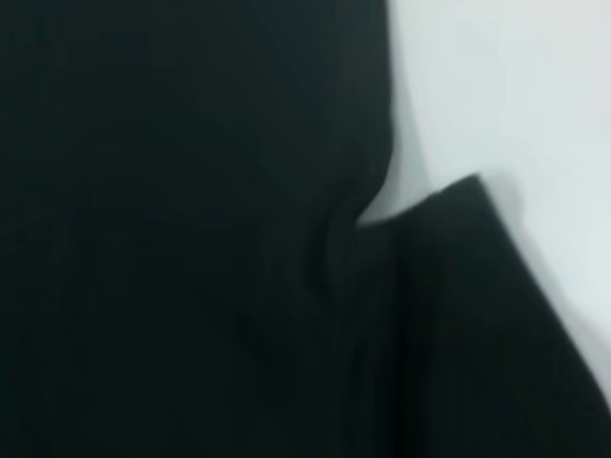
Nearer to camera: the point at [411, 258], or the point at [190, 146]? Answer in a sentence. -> The point at [411, 258] sits closer.
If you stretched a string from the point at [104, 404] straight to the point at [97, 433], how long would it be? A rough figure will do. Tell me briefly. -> Looks like 1 cm.
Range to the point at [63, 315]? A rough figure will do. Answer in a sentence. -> The point at [63, 315] sits about 30 cm away.
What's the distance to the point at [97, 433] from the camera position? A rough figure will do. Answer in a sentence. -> That's 27 cm.
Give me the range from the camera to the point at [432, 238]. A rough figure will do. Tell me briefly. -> Somewhere near 26 cm.
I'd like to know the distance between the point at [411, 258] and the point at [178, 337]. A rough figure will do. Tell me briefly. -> Roughly 8 cm in a straight line.
